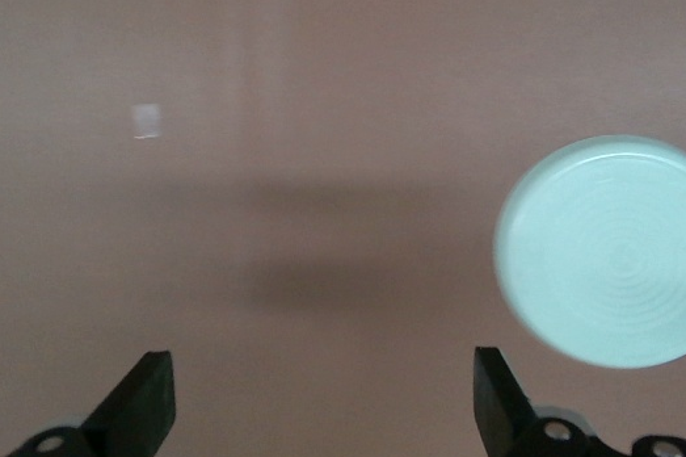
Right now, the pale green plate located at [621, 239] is twenty-eight centimetres from the gripper tips.
